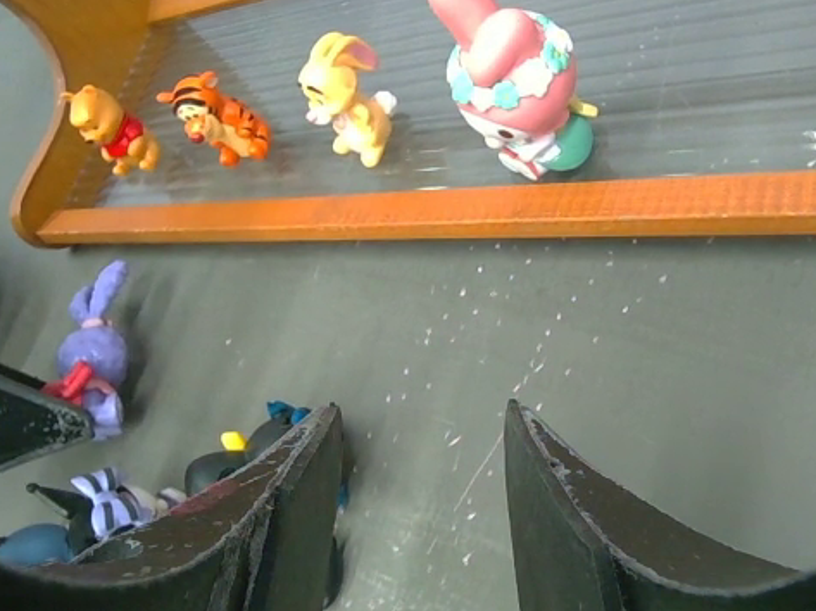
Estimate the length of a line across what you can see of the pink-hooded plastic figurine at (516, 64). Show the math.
True size ≈ 4.0 cm
Endpoints: (453, 87), (571, 45)
Size in the image = sqrt((571 - 453)^2 + (87 - 45)^2) = 125 px
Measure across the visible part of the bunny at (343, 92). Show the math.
True size ≈ 4.3 cm
Endpoints: (300, 73), (389, 114)
Size in the image = sqrt((389 - 300)^2 + (114 - 73)^2) = 98 px
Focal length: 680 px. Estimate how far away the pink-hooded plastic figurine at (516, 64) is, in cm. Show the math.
Depth = focal length * true size / size in the image = 680 * 4.0 / 125 = 21.8 cm
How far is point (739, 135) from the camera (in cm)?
23.9
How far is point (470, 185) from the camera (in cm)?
27.9
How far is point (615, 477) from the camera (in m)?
0.216
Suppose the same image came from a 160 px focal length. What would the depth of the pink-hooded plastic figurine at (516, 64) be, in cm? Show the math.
Depth = focal length * true size / size in the image = 160 * 4.0 / 125 = 5.1 cm
